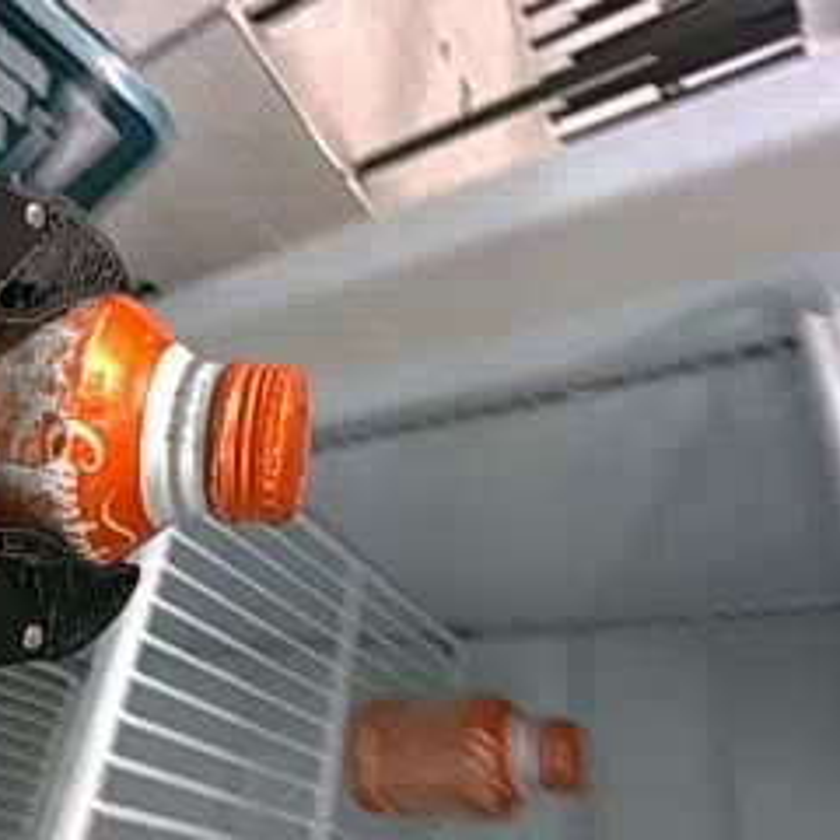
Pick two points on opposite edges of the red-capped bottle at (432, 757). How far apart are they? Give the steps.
Real size ≈ 13.1 cm
Edge pixels: (348, 757), (586, 757)
Apparent size = 586 - 348 = 238 px
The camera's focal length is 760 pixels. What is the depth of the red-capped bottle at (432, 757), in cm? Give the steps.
Distance from the camera = focal length × real size / apparent size = 760 × 13.1 / 238 = 41.8 cm
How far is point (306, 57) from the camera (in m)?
1.145
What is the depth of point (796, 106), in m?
0.241
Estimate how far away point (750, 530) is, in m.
0.421
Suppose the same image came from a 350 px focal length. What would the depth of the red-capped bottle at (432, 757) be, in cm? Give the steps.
Distance from the camera = focal length × real size / apparent size = 350 × 13.1 / 238 = 19.3 cm
